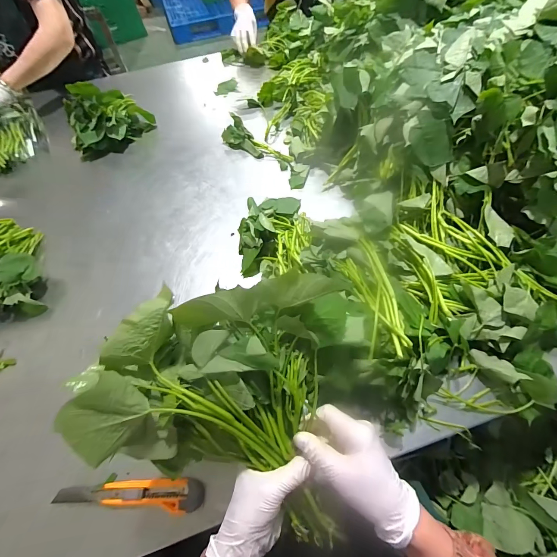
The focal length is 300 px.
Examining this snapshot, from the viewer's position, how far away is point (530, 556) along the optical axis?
0.504m

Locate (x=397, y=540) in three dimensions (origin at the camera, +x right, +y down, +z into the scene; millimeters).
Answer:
(108, 237, 269)

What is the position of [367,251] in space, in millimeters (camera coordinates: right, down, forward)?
(149, -46, 501)

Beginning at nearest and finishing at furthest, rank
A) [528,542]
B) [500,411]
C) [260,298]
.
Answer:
[260,298]
[500,411]
[528,542]

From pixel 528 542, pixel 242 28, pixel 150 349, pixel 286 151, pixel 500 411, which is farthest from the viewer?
pixel 242 28

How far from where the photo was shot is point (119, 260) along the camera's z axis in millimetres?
605

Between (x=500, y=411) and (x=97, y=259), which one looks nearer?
(x=500, y=411)

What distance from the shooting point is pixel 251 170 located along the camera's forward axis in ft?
2.412

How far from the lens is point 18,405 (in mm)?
493

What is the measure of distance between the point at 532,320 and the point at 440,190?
0.263 meters

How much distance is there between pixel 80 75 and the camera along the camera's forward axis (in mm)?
908

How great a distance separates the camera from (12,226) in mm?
611

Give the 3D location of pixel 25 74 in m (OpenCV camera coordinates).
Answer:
(-0.640, -0.516, 0.754)

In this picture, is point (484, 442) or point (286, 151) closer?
point (484, 442)

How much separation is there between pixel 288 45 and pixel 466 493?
47.13 inches

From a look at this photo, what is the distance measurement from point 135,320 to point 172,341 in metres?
0.058

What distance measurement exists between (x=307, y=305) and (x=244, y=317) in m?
0.070

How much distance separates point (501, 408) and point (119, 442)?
1.657ft

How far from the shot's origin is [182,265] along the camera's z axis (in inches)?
23.54

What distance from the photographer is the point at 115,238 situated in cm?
62.8

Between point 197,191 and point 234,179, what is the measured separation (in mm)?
91

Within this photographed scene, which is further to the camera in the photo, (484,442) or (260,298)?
(484,442)

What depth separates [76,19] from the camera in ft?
2.891
